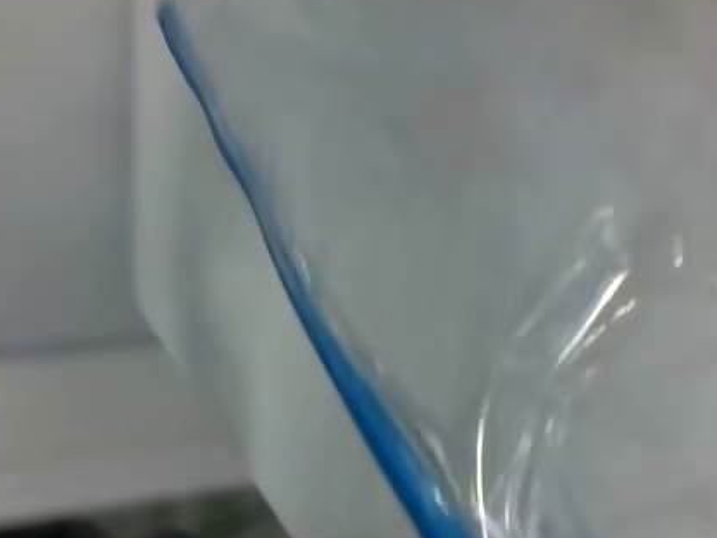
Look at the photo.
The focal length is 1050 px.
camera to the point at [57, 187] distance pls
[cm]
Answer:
57.7 cm.
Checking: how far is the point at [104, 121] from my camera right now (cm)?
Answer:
56.2 cm.
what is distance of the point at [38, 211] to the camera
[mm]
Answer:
582 mm.
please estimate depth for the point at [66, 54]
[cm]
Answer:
54.4 cm.
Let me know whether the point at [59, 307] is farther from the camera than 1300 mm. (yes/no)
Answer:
No.
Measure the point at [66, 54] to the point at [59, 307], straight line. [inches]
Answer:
6.0 in.
